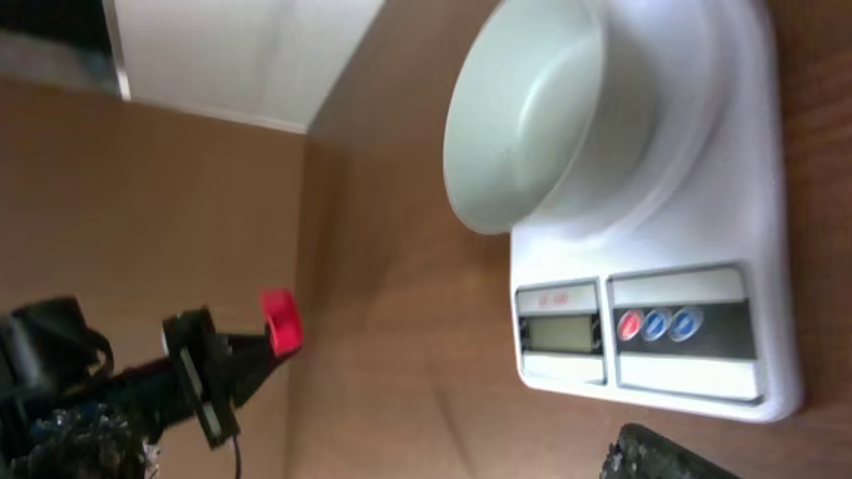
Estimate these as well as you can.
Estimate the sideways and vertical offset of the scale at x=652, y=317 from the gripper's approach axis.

12.6 cm to the right and 4.5 cm down

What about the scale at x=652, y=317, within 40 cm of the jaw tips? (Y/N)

Y

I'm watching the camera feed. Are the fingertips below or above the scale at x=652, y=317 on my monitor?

below

